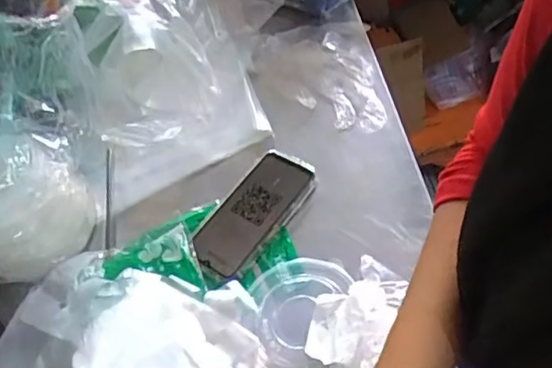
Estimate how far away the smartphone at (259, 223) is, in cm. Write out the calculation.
Edge pixels: (308, 164), (205, 278)
Real size across the line of sight ≈ 17.5 cm
Apparent size = √((308 - 205)² + (278 - 164)²) = 154 px
Focal length ≈ 580 px
Depth = focal length × real size / apparent size = 580 × 17.5 / 154 = 65.9 cm
